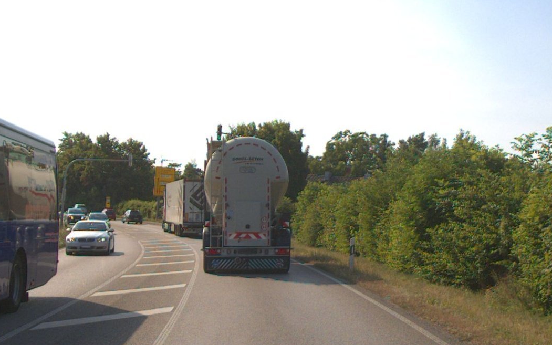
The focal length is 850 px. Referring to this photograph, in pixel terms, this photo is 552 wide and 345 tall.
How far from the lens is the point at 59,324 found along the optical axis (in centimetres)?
1232

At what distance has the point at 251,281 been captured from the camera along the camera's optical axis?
68.9ft

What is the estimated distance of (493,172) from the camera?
1930 cm

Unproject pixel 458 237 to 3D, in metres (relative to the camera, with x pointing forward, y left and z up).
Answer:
(19.79, -4.28, -1.46)

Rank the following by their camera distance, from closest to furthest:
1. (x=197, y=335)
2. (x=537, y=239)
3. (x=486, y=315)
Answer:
(x=197, y=335), (x=486, y=315), (x=537, y=239)

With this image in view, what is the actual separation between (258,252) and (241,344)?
43.7 ft

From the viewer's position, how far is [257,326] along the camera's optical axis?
40.4ft

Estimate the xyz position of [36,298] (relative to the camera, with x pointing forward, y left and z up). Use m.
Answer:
(15.53, 4.37, -2.19)

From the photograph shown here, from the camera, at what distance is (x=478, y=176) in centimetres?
2103

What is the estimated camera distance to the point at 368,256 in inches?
1224

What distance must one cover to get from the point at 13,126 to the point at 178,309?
3928 millimetres

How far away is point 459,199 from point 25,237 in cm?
1091

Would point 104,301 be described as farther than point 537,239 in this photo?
Yes

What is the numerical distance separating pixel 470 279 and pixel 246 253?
6.71 meters

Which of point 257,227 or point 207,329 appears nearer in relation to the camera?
point 207,329

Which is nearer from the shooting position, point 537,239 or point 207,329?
point 207,329

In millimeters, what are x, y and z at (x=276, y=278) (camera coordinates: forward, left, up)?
(22261, -16, -2657)

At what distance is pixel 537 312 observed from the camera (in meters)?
14.8

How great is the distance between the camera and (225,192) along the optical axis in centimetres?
2395

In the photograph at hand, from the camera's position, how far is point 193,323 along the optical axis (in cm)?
1258

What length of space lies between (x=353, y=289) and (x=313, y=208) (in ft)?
94.1

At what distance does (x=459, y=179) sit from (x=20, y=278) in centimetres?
1192

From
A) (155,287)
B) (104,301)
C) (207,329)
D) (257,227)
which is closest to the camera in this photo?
(207,329)
